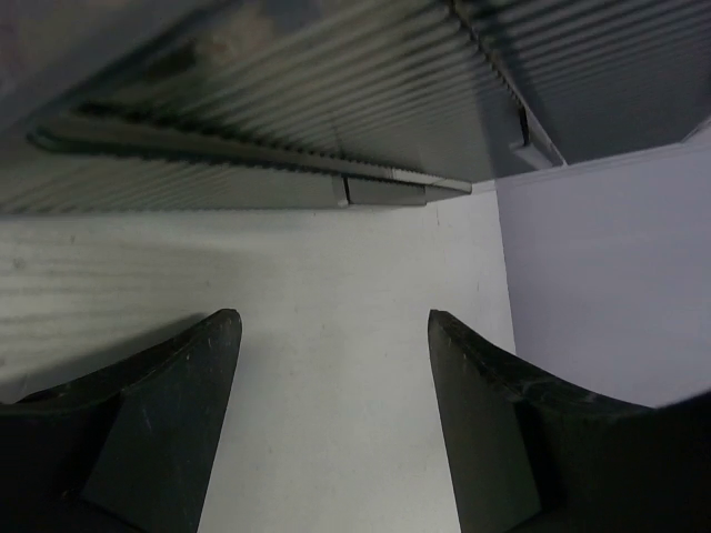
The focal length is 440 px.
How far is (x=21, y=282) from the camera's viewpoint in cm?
10.5

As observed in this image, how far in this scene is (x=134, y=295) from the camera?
5.13 inches

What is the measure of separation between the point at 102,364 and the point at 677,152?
27.82 inches

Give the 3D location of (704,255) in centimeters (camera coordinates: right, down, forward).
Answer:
(46.4, -1.9, 55.9)

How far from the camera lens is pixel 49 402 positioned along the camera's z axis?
7.1 cm

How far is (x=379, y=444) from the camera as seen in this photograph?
246 millimetres

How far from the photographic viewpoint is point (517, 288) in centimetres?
66.5

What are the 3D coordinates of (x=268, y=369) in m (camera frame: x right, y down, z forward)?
(-0.032, 0.040, 0.176)

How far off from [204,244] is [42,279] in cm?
5.5

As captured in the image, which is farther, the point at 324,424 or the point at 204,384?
the point at 324,424

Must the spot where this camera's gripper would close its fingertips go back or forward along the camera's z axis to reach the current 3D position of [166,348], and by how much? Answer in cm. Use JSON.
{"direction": "back", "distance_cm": 4.4}

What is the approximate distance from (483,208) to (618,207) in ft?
0.699

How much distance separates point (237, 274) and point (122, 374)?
8.2cm

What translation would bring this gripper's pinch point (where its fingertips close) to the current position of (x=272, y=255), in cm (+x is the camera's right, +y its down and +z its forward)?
(-2.7, -2.3, 3.8)

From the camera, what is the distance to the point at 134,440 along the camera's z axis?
79mm

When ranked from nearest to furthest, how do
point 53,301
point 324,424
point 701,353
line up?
point 53,301
point 324,424
point 701,353

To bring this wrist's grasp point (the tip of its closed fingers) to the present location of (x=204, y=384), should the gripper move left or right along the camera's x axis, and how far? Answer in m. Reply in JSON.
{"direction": "left", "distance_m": 0.032}

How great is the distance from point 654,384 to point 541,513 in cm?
65.3

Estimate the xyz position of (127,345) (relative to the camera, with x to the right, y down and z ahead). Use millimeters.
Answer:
(-64, 22, 126)

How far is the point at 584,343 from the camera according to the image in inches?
24.42

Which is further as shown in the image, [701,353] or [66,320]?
[701,353]

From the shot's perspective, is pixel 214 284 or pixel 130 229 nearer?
pixel 130 229

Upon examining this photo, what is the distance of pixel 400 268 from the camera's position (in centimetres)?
30.3

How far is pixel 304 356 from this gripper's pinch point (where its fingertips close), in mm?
55

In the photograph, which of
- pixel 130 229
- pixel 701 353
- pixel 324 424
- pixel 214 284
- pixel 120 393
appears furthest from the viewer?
pixel 701 353

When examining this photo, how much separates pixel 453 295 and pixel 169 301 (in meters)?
0.303

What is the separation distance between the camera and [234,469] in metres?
0.155
